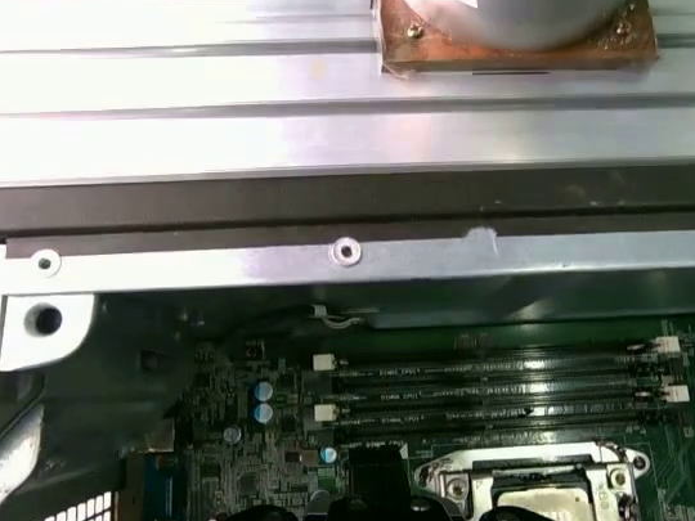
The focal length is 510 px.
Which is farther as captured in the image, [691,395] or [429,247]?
[691,395]

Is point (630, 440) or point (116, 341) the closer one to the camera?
point (116, 341)

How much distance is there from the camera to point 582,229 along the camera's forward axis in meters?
0.09

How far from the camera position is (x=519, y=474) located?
213 mm

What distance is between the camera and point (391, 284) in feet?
0.29

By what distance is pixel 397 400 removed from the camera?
0.729 feet

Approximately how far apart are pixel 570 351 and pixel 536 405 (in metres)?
0.03

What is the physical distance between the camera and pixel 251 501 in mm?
211

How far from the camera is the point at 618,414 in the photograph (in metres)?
0.22

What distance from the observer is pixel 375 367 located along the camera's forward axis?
0.739 feet

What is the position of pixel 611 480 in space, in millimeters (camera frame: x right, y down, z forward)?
(111, 92, 211)

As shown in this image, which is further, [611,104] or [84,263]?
[611,104]

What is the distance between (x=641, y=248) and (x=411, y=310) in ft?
0.45

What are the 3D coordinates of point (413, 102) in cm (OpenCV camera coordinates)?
(3.7, -8.9, 28.8)

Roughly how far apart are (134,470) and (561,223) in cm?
18.0

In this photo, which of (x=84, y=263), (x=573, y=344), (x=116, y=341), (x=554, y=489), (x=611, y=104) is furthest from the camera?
(x=611, y=104)

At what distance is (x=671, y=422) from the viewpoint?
0.734 feet

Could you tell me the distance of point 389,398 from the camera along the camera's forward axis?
0.22 metres

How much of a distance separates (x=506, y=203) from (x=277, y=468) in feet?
0.56

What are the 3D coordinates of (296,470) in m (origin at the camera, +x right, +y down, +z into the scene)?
(-0.022, 0.089, 0.215)

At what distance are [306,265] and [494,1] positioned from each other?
241 millimetres

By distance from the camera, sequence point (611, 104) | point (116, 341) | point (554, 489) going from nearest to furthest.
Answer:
point (116, 341) < point (554, 489) < point (611, 104)

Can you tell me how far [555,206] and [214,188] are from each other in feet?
0.19
